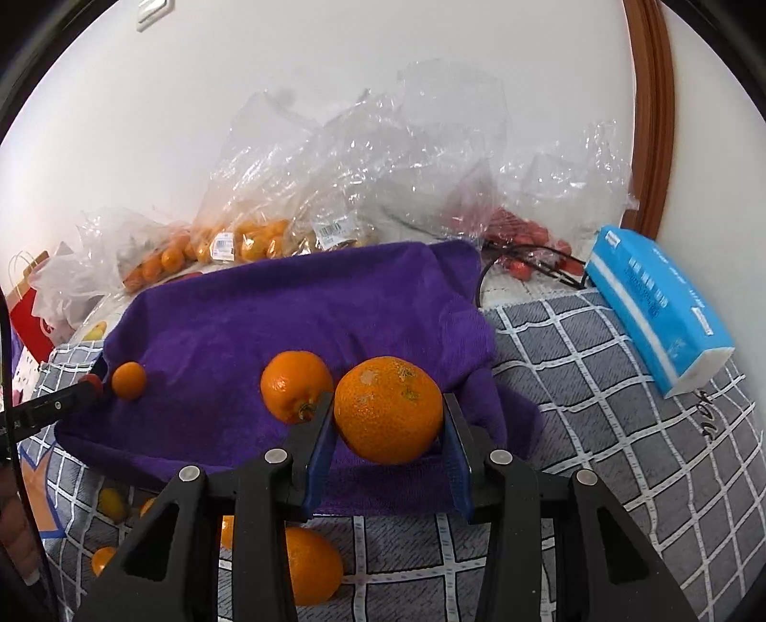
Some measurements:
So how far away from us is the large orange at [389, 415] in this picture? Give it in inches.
3.6
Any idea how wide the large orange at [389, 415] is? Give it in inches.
1.5
